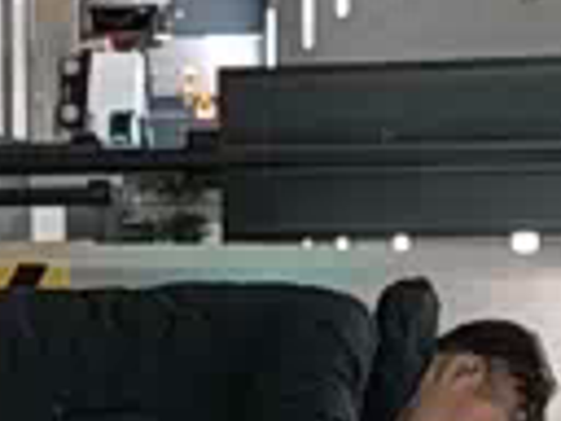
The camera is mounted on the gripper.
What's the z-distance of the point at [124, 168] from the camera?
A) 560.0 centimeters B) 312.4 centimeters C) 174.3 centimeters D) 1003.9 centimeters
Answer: C
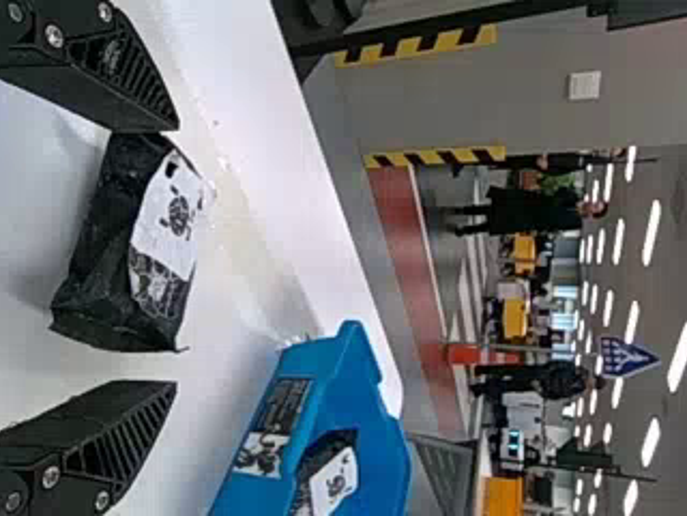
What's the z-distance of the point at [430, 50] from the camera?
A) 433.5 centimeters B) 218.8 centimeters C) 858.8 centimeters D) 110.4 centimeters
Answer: B
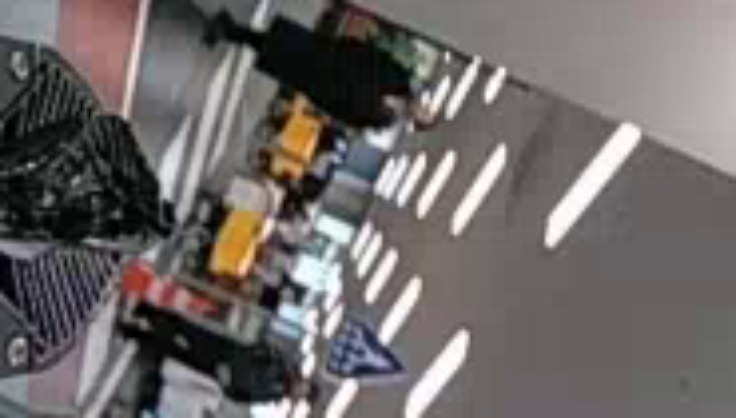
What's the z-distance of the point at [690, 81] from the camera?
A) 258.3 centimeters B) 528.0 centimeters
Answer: A
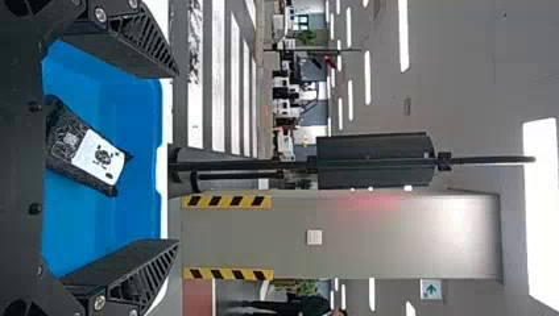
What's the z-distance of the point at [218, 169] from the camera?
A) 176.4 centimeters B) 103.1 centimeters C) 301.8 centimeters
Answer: A
